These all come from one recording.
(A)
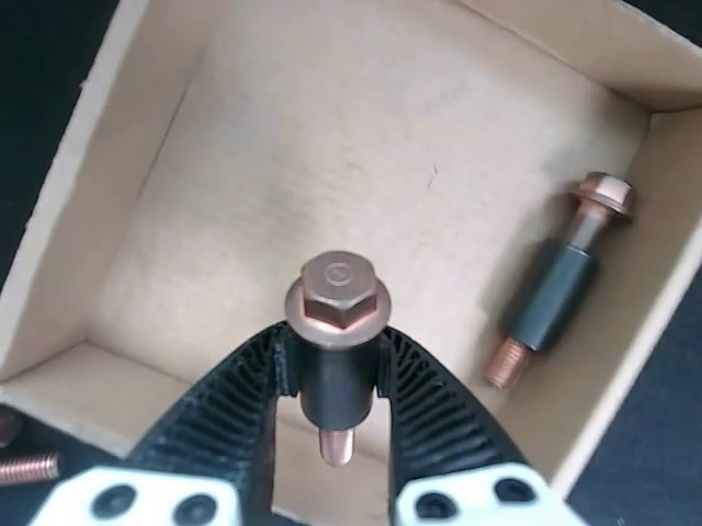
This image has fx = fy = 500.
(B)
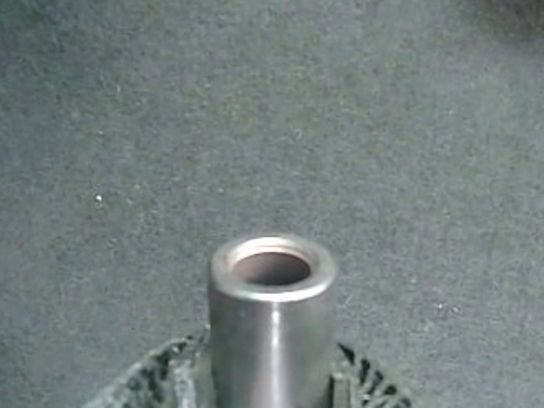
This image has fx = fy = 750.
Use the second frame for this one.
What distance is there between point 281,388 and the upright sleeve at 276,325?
0.012 metres
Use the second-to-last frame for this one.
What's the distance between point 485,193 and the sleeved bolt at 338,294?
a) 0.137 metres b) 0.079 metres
b
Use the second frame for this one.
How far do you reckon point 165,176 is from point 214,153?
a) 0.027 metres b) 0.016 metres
b
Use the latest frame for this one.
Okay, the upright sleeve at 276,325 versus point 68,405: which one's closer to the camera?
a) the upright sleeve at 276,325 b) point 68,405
a
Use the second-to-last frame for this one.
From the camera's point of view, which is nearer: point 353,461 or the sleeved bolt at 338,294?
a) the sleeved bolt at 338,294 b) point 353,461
a
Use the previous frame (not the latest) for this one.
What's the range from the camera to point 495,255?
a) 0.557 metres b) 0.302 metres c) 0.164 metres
c
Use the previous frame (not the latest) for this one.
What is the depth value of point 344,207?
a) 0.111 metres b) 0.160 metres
b
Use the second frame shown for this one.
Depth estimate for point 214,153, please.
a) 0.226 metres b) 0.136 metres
a
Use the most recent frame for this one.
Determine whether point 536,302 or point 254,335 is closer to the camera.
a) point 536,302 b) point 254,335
b
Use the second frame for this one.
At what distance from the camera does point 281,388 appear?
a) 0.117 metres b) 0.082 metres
a
